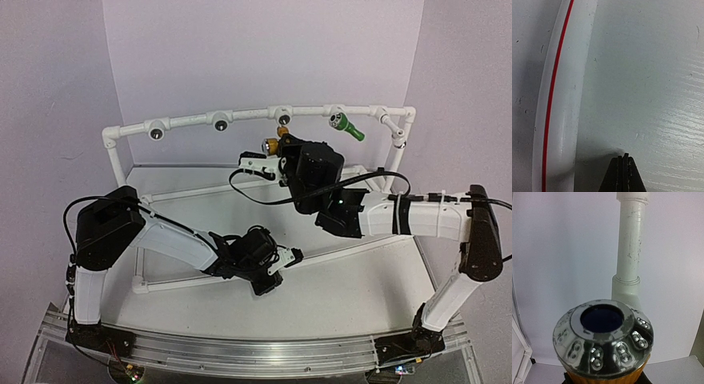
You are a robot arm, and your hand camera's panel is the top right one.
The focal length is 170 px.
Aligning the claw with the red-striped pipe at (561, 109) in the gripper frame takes 0.039 m left and 0.026 m up.
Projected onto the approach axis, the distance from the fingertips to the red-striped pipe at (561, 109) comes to 0.018 m.
